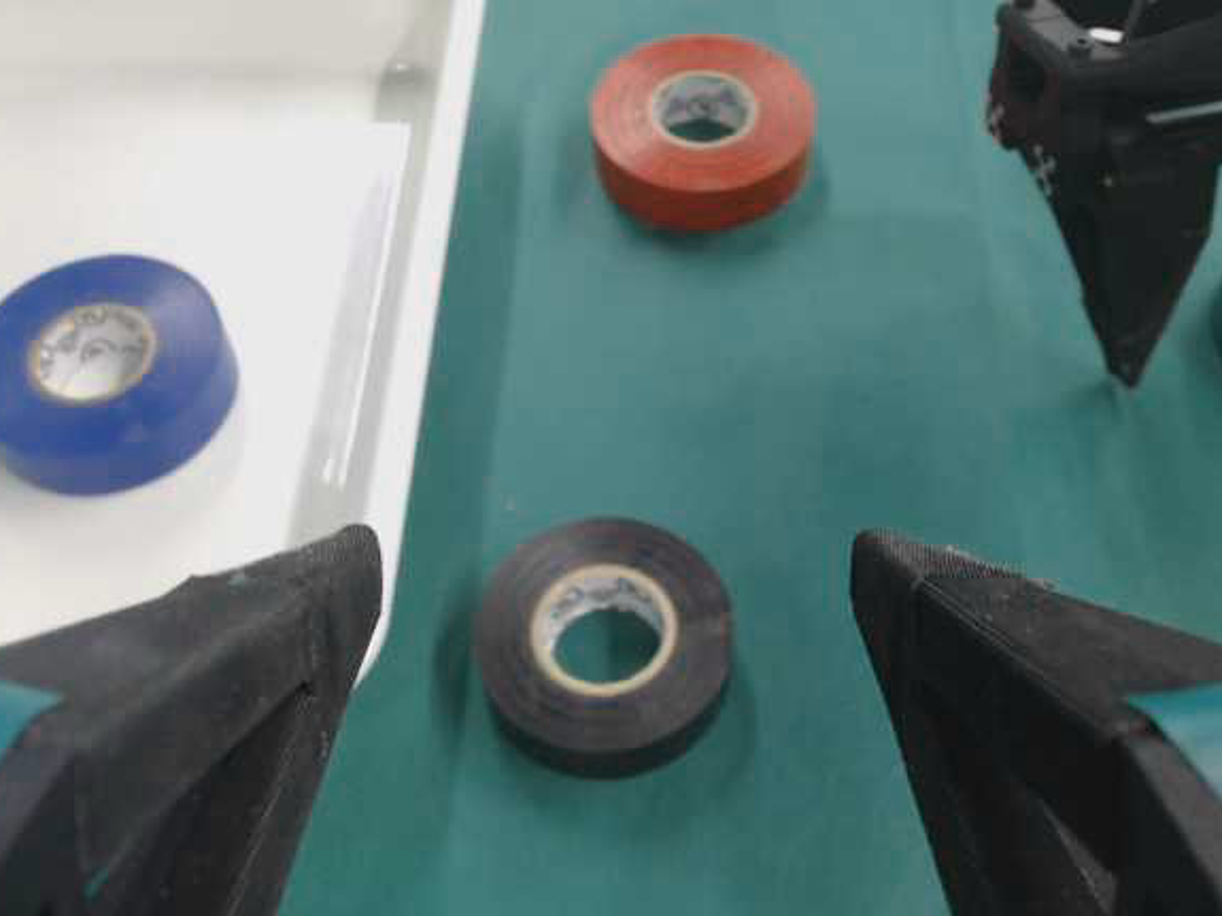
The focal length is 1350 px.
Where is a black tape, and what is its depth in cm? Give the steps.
Location: (583, 727)
Opposite edges: (603, 519), (603, 774)
Span in the image = 774 - 519 = 255 px
True span ≈ 6.8 cm
Distance = focal length * true span / span in the image = 1350 * 6.8 / 255 = 36.0 cm
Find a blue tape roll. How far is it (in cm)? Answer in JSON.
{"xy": [100, 370], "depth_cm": 41.0}
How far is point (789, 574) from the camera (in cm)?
37.4
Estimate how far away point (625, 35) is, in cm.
49.6
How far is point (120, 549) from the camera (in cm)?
38.2
